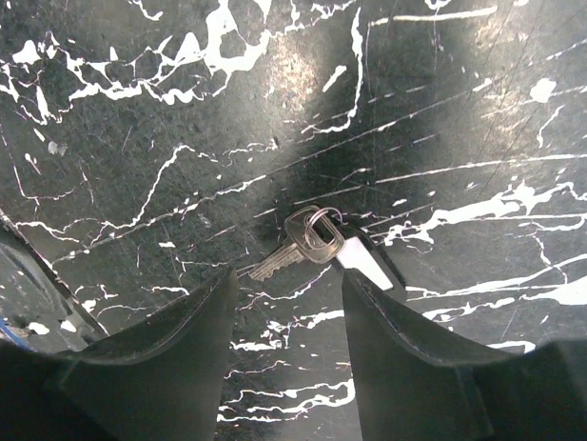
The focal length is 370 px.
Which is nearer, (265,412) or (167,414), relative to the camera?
(167,414)

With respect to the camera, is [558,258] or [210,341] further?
[558,258]

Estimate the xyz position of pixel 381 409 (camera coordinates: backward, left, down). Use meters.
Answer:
(-0.087, -0.021, 0.044)

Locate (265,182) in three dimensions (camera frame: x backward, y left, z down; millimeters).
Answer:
(-155, 11, -16)

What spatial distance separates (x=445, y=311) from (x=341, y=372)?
0.227 feet

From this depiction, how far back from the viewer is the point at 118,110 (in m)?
0.16

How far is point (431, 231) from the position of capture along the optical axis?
14.6cm

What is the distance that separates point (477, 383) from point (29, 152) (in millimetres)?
211

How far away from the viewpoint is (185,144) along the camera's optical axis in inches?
6.15

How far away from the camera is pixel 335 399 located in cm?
21.2

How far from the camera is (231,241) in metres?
0.17

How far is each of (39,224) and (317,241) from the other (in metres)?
0.16

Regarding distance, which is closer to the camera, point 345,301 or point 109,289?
point 345,301

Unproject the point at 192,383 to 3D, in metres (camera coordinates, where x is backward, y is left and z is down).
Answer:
(-0.085, 0.023, 0.037)

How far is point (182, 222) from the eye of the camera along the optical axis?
6.98 inches

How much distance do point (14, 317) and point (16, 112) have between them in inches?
6.68

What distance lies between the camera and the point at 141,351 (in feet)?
0.22

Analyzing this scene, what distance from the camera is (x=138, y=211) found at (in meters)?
0.18

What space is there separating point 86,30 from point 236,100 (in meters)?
0.07

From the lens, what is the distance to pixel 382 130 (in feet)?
0.43

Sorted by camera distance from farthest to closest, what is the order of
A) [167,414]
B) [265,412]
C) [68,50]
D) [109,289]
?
[265,412], [109,289], [68,50], [167,414]

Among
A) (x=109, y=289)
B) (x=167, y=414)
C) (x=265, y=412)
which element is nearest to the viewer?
(x=167, y=414)

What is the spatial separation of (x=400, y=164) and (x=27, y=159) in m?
0.18
